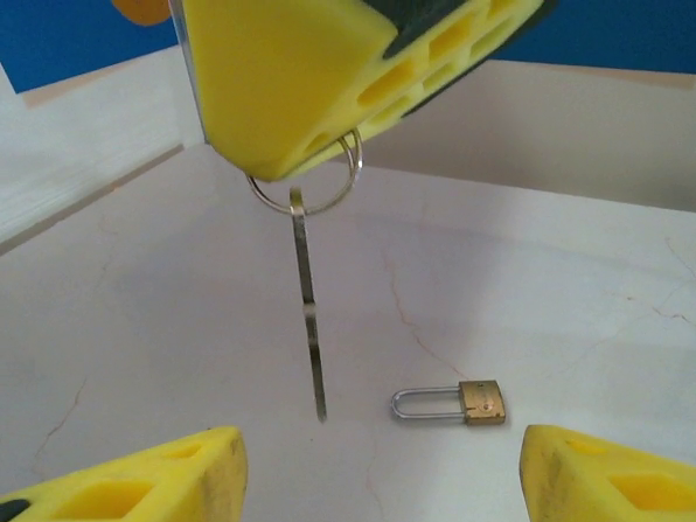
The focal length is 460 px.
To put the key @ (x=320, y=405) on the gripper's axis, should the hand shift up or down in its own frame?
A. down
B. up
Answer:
A
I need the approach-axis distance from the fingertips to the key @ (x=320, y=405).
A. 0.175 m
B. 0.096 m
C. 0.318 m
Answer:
A
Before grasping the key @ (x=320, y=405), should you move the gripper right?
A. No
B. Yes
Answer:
A
